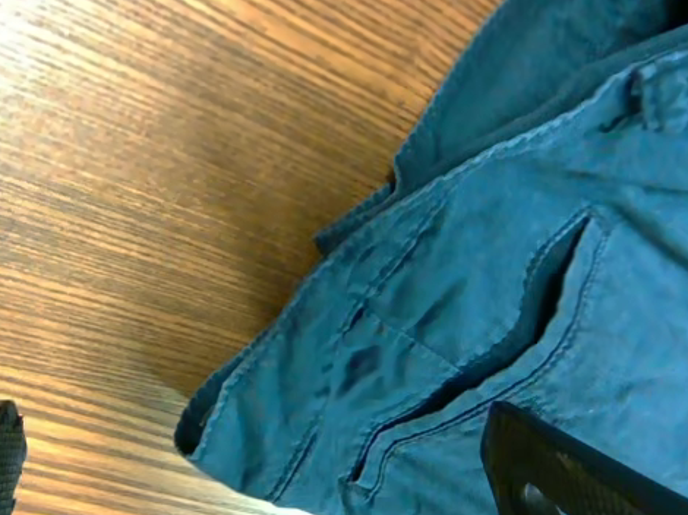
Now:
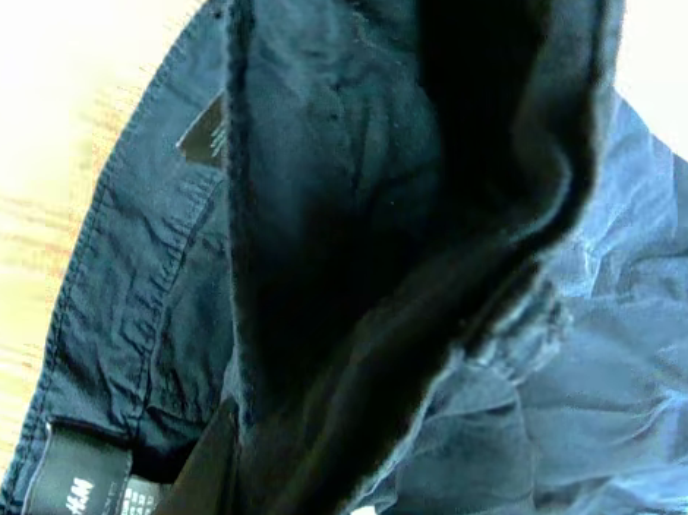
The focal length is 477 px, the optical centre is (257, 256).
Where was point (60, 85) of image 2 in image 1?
out of view
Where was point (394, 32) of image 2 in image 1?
out of view
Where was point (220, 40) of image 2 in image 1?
out of view
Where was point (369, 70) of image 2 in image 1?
out of view
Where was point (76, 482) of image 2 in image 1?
out of view
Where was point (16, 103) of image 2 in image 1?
out of view
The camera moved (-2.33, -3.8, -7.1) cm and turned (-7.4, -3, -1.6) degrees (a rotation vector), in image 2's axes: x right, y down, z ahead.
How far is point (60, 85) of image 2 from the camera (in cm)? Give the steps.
Match in image 1: out of view, so can't triangulate
Depth by eye ≈ 16.7 cm
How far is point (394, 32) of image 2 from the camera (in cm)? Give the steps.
Match in image 1: out of view, so can't triangulate
Depth by eye ≈ 19.0 cm
